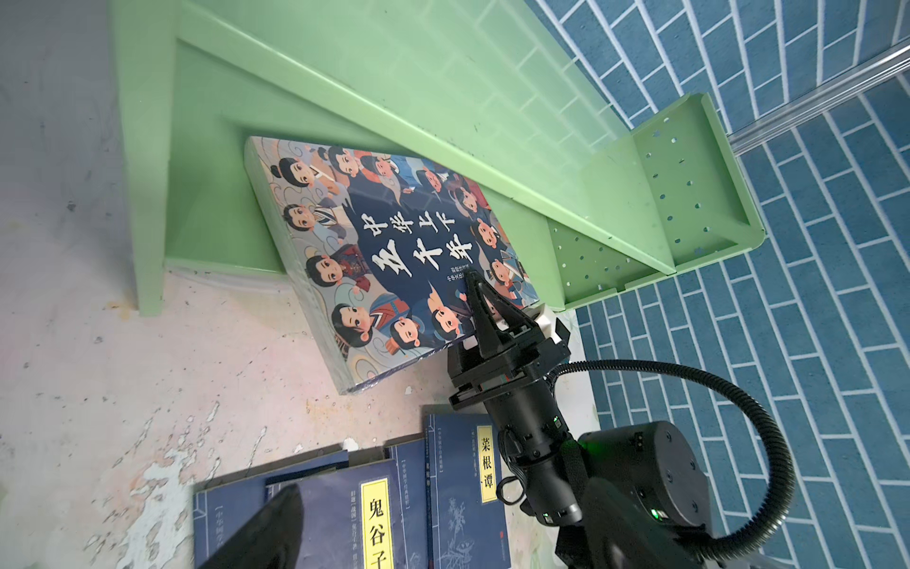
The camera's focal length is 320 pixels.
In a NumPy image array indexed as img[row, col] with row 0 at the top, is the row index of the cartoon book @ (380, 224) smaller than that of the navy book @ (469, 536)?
yes

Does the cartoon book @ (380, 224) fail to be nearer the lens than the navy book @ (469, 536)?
no

